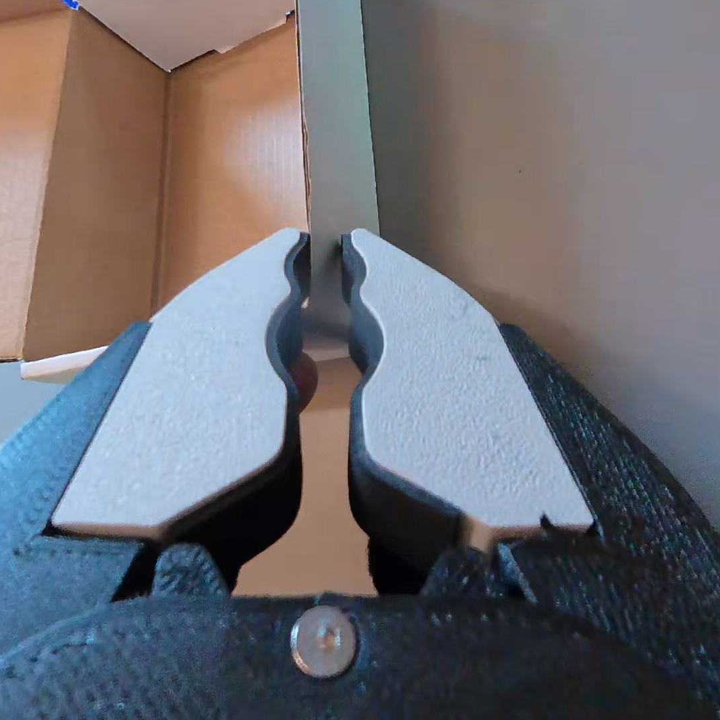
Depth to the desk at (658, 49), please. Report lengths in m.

Maybe 0.141 m.

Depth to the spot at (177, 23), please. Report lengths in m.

Maybe 0.191 m.

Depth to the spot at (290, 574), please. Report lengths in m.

Maybe 0.176 m.

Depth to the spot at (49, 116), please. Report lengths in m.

Maybe 0.172 m.

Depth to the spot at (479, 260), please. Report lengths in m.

Maybe 0.158 m.

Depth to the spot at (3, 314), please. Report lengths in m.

Maybe 0.167 m.

